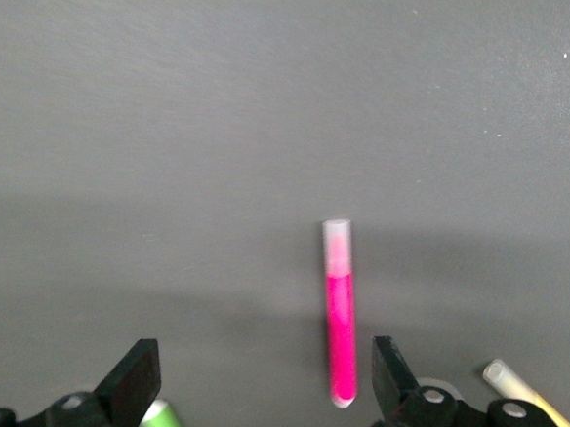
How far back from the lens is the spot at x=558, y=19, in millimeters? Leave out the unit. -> 223
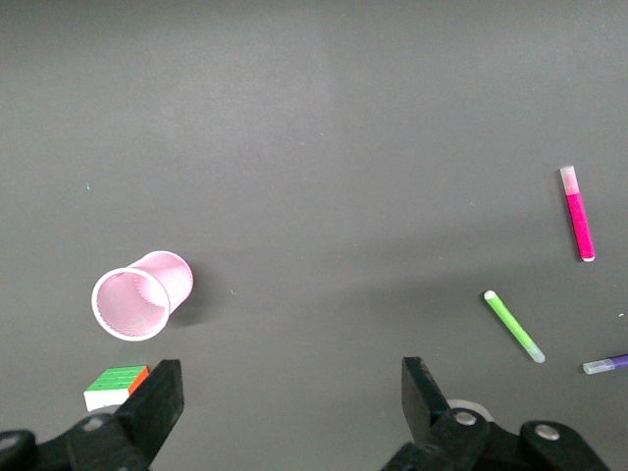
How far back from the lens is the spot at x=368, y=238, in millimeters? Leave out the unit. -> 513
